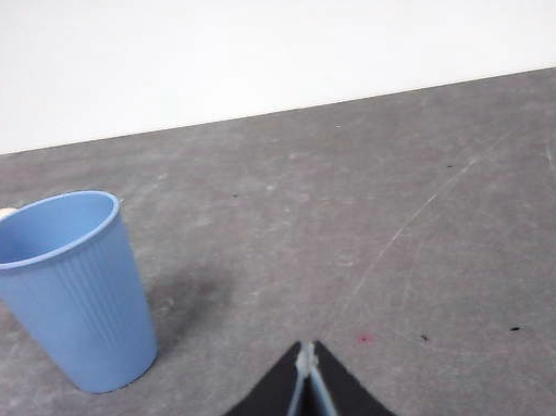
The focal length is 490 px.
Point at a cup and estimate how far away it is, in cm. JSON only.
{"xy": [56, 260], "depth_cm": 24.2}
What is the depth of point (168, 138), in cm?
73.1
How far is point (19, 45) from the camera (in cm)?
70.7
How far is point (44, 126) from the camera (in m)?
0.775
